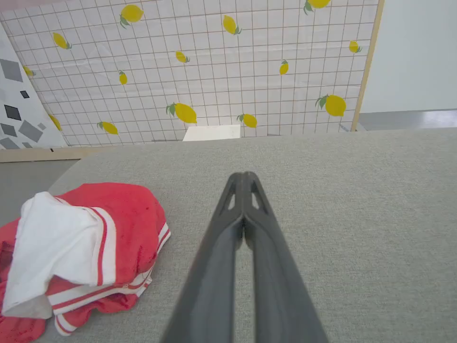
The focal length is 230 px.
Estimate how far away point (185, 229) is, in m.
0.269
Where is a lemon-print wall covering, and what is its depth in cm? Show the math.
Location: (149, 68)
Edge pixels: (26, 73), (362, 73)
Size in pixels = 362 − 26 = 336 px
Physical size ≈ 124.1 cm
Distance from the camera = focal length × physical size / size in pixels = 230 × 124.1 / 336 = 84.9 cm
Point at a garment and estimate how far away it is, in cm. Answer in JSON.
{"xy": [92, 231], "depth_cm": 19.2}
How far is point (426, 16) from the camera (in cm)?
86.7
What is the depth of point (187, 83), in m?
0.859
